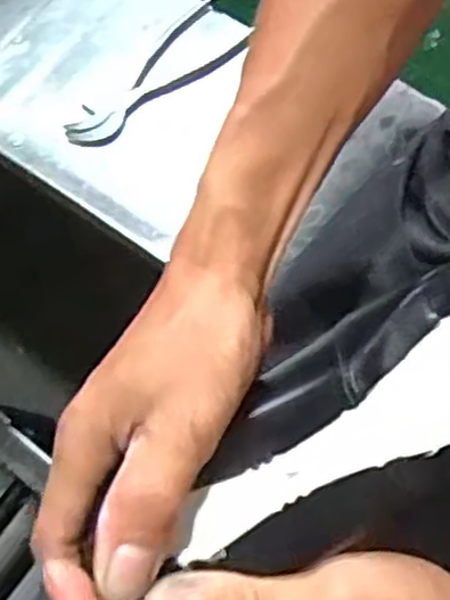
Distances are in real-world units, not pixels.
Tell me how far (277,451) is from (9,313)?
1.177 meters

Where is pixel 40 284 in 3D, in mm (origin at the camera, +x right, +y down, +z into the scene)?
(-337, -36, 1435)

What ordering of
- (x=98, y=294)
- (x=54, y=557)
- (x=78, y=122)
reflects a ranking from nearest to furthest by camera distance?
(x=54, y=557) < (x=78, y=122) < (x=98, y=294)

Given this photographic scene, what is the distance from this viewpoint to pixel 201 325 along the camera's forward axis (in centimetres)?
31.3

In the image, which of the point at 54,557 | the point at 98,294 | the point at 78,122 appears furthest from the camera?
the point at 98,294

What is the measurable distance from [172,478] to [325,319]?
181mm

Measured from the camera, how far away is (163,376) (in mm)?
306

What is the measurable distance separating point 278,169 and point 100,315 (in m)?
1.196

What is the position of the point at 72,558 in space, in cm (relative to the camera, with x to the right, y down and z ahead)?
(-5.8, 9.8, 31.8)

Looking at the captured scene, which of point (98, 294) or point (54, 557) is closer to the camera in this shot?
point (54, 557)

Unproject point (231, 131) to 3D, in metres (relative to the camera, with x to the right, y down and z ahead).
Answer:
(0.003, -0.075, 0.329)

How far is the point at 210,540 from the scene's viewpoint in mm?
308

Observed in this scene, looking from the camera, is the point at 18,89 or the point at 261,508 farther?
the point at 18,89

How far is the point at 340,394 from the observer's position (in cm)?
34.8

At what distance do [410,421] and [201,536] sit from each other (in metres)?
0.111

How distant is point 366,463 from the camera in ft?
1.114

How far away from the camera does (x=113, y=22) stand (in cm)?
66.5

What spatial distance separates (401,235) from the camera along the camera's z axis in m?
0.441

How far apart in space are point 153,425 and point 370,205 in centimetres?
22.5

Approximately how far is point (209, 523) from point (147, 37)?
18.94 inches

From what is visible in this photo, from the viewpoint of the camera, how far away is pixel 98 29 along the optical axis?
2.185ft

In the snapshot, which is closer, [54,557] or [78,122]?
[54,557]

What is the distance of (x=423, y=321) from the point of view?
368 mm
